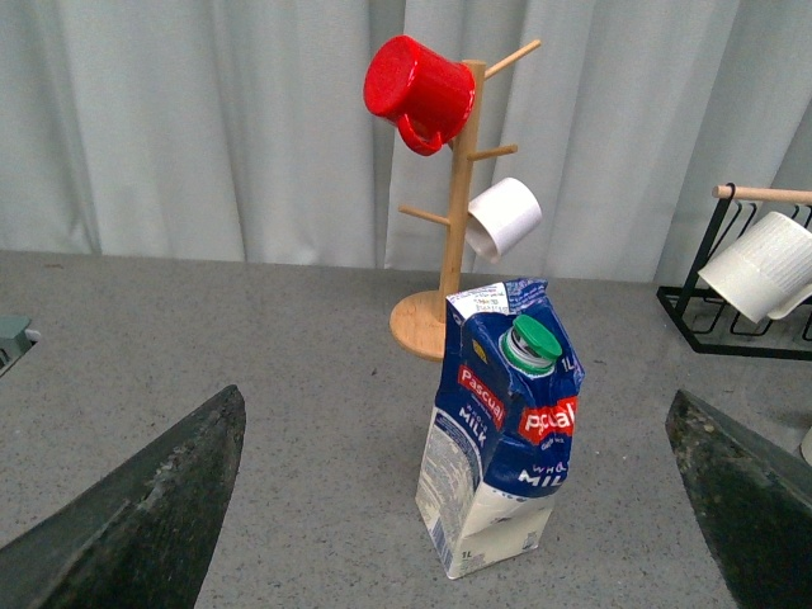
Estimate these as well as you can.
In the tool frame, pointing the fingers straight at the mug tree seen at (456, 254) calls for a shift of 4.4 cm right and 14.6 cm down.
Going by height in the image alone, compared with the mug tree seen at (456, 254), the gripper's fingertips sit lower.
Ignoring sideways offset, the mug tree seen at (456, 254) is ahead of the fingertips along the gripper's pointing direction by 41.2 cm.
